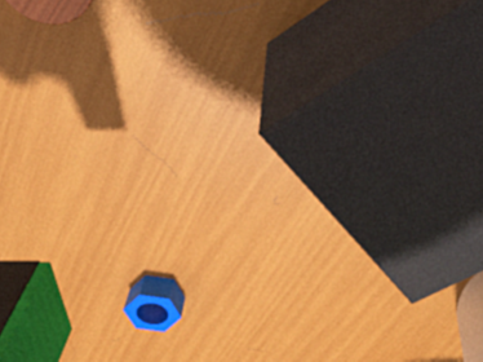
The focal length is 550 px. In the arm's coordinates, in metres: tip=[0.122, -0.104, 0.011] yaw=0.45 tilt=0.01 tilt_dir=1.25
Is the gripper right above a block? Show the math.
Block: pixel (466, 98)
Spot straight below the gripper: (294, 146)
Gap right in the picture ~ 0.030 m
Gap up in the picture ~ 0.040 m
Picture right, in the arm's axes = (cos(yaw), sin(yaw)) = (cos(0.45), sin(0.45)) = (0.900, 0.435)
Picture up, in the arm's axes = (-sin(yaw), cos(yaw)) = (-0.435, 0.900)
Move = gap right * picture right + gap up * picture up = 0.030 * (0.900, 0.435) + 0.040 * (-0.435, 0.900) = (0.010, 0.049) m
Goal = tip + move = (0.122, -0.104) + (0.010, 0.049) = (0.132, -0.055) m
Length of the move = sqrt(0.010**2 + 0.049**2) = 0.050 m
Lined up (within 0.02 m)? 0.050 >= 0.02, so no
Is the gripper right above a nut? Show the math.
Nut: pixel (150, 312)
Spot straight below the gripper: (294, 146)
Gap right in the picture ~ -0.047 m
Gap up in the picture ~ -0.063 m
Picture right, in the arm's axes = (cos(yaw), sin(yaw)) = (cos(0.45), sin(0.45)) = (0.900, 0.435)
Picture up, in the arm's axes = (-sin(yaw), cos(yaw)) = (-0.435, 0.900)
Move = gap right * picture right + gap up * picture up = -0.047 * (0.900, 0.435) + (-0.063) * (-0.435, 0.900) = (-0.015, -0.077) m
Goal = tip + move = (0.122, -0.104) + (-0.015, -0.077) = (0.107, -0.181) m
Length of the move = sqrt((-0.015)**2 + (-0.077)**2) = 0.078 m
Lined up (within 0.02 m)? 0.078 >= 0.02, so no
